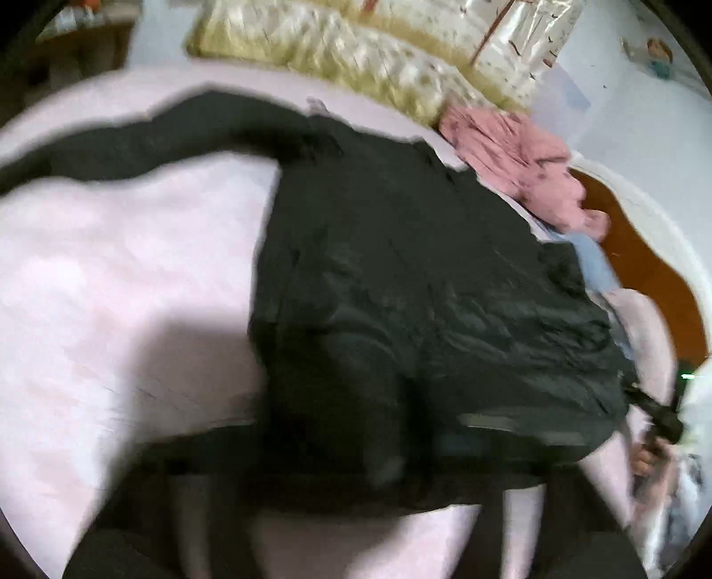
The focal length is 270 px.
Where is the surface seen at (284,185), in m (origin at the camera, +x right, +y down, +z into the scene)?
(-0.061, -0.097, 0.220)

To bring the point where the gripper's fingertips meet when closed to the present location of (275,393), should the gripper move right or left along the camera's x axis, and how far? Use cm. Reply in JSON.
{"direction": "left", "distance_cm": 3.5}

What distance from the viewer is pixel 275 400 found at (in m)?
0.111

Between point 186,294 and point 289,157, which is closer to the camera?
point 186,294

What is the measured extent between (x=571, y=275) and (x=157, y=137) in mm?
679

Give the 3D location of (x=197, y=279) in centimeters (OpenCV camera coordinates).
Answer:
(-8.6, -1.0, 13.3)

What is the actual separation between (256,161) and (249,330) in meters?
0.193

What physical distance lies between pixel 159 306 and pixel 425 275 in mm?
191

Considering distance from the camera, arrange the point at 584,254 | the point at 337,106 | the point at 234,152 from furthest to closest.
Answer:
the point at 584,254 > the point at 337,106 > the point at 234,152

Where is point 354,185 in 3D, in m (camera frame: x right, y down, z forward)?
(0.000, -0.111, 0.258)

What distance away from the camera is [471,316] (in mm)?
213

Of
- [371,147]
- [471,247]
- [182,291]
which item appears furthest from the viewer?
[371,147]

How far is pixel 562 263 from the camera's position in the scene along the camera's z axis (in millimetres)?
461

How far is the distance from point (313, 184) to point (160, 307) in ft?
0.568

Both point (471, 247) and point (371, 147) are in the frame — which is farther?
point (371, 147)

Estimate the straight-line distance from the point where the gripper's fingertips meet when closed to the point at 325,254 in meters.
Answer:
0.082

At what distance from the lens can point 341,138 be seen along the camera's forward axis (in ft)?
1.034

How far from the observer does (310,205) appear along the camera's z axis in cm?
21.0

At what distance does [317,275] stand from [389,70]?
1171mm

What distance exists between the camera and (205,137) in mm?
191

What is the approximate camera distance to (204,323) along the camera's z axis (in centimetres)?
12.1

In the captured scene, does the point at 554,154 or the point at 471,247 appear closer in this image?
the point at 471,247

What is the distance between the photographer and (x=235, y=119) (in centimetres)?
20.9

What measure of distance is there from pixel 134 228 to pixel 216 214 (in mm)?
61

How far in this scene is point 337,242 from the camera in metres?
0.191

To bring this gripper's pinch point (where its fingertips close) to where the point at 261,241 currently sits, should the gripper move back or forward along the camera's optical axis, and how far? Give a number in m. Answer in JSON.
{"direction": "forward", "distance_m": 0.043}

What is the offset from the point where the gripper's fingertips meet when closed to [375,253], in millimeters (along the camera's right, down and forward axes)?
(16, -68, 72)
